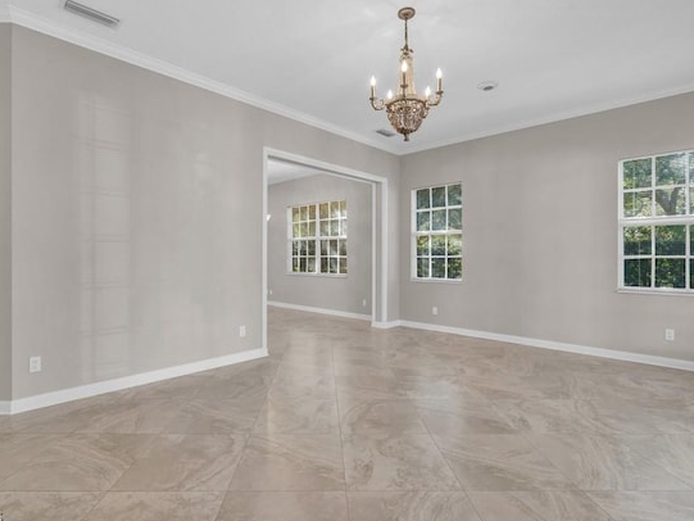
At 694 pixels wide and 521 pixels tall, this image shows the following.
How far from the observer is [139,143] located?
3591 millimetres

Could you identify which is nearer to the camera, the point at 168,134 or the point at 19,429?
the point at 19,429

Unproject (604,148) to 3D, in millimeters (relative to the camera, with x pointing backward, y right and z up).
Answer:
(-5016, 3156, 1380)

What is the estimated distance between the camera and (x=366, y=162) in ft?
20.7

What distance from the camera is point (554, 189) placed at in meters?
5.40

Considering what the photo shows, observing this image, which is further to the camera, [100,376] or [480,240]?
[480,240]

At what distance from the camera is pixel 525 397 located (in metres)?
3.52

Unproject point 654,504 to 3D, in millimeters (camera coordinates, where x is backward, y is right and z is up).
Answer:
(-2014, 1499, -1195)

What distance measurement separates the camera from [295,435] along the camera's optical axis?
8.67 feet

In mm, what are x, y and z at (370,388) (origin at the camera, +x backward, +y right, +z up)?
(-3657, 206, -1183)

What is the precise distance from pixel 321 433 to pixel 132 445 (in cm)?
122

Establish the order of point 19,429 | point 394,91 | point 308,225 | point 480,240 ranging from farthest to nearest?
1. point 308,225
2. point 480,240
3. point 394,91
4. point 19,429

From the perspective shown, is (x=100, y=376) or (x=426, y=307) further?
(x=426, y=307)

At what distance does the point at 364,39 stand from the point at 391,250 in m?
3.94

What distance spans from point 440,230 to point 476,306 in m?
1.37

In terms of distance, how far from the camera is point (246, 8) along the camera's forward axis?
9.60ft

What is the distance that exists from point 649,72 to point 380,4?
309 cm

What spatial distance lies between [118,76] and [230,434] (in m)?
3.25

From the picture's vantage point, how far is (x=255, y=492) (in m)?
2.00

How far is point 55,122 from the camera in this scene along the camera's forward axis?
309 cm

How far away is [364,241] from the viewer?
765cm

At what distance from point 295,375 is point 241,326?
0.94 meters

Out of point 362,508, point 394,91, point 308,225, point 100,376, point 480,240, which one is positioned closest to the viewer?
point 362,508
